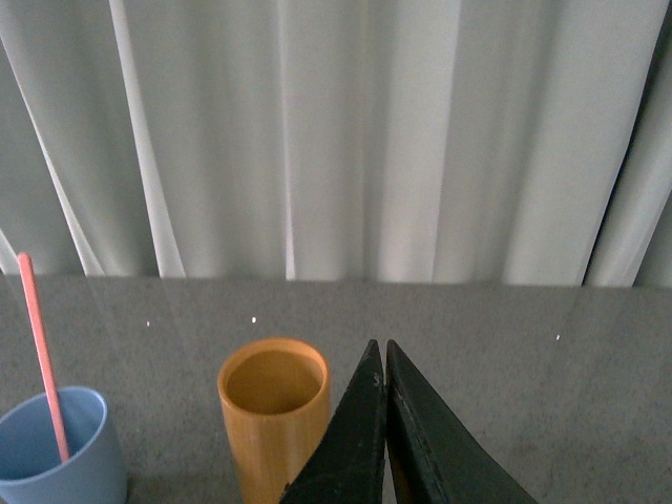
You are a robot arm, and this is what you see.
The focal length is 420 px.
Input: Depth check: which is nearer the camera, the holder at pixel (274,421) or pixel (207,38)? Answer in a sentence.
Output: When the holder at pixel (274,421) and pixel (207,38) are compared by distance to the camera, the closer is the holder at pixel (274,421).
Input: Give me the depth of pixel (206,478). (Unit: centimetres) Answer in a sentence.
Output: In this image, the depth of pixel (206,478) is roughly 37 cm.
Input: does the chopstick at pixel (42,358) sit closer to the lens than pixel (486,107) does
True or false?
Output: true
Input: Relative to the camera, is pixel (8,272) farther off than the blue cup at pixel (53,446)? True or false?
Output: true
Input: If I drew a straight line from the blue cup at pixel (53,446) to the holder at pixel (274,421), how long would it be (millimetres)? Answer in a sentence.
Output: From the blue cup at pixel (53,446) to the holder at pixel (274,421) it is 201 mm.
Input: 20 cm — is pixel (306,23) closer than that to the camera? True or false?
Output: false
